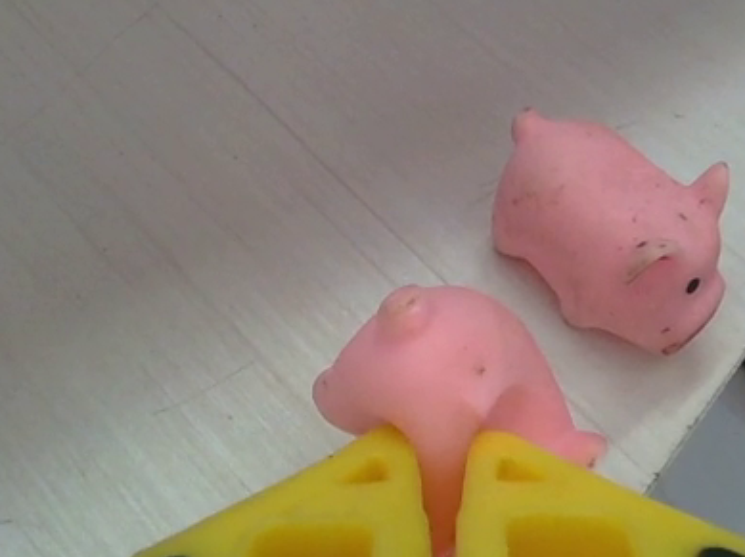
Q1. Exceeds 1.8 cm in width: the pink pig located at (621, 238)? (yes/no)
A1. yes

